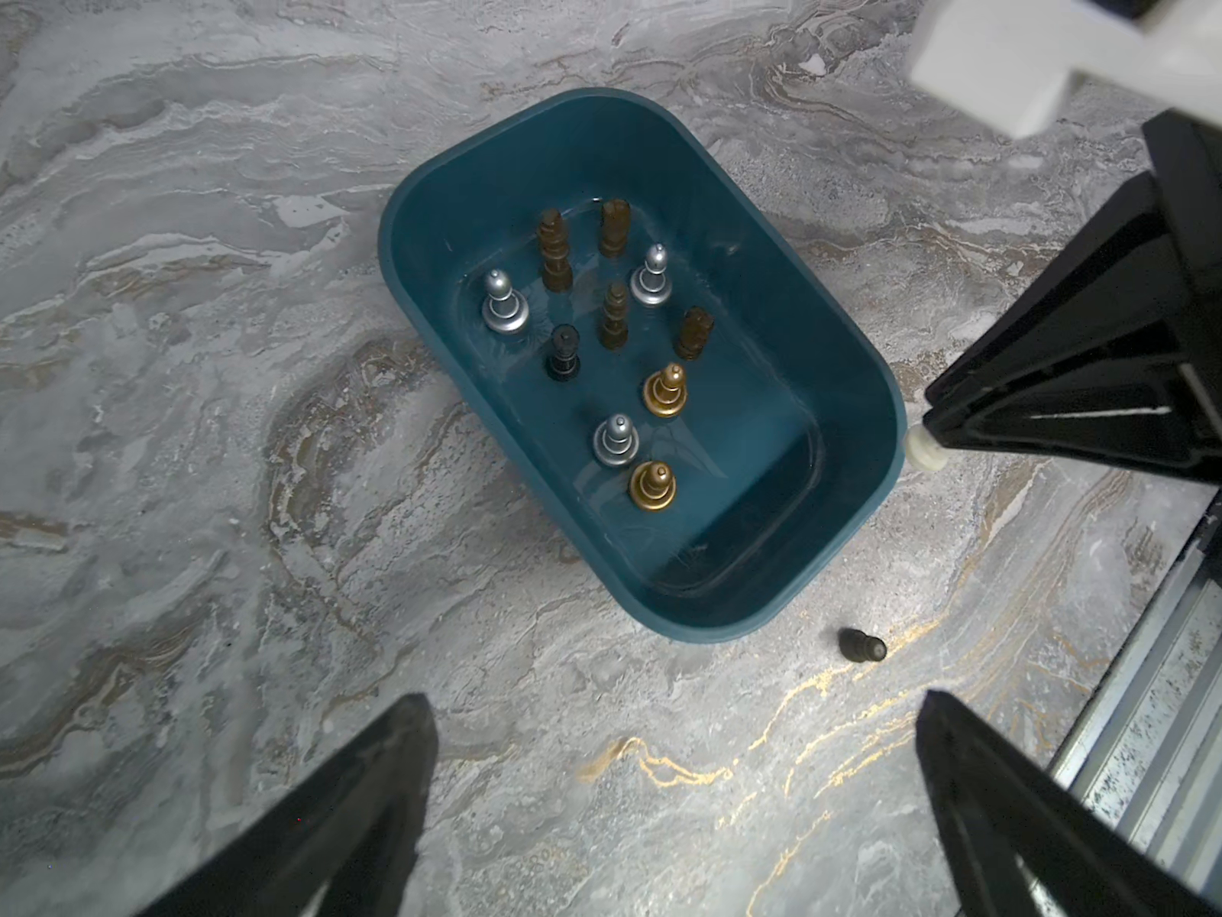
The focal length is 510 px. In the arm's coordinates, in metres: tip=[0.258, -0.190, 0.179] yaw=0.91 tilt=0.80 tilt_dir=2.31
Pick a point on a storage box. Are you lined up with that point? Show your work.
Storage box: pixel (801, 350)
Going straight down, the gripper lands at: (624, 657)
Gap right in the picture ≈ 0.089 m
Gap up in the picture ≈ 0.146 m
Picture right, in the arm's axes = (cos(yaw), sin(yaw)) = (cos(0.91), sin(0.91)) = (0.614, 0.790)
Picture up, in the arm's axes = (-sin(yaw), cos(yaw)) = (-0.790, 0.614)
Move = gap right * picture right + gap up * picture up = 0.089 * (0.614, 0.790) + 0.146 * (-0.790, 0.614) = (-0.061, 0.160) m
Target = tip + move = (0.258, -0.190) + (-0.061, 0.160) = (0.197, -0.030) m
Distance to move = sqrt((-0.061)^2 + 0.160^2) = 0.171 m
Lined up (within 0.02 m)? 0.171 >= 0.02, so no
